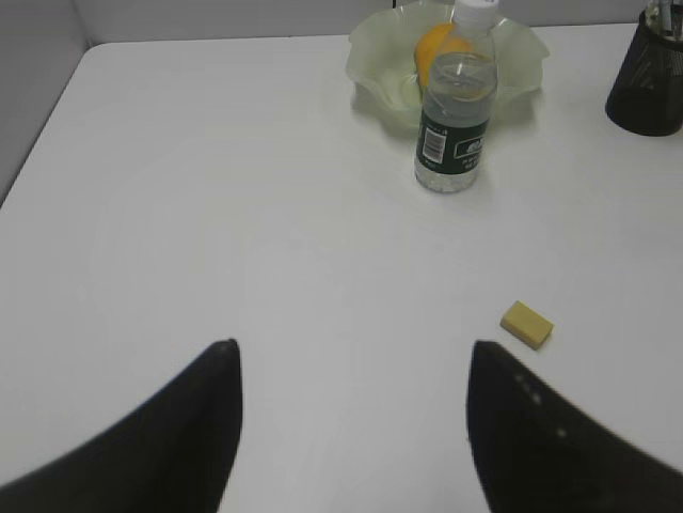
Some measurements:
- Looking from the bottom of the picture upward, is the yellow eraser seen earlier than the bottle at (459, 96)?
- yes
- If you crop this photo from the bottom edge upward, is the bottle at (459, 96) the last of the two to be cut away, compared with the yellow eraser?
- yes
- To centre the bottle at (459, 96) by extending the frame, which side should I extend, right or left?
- right
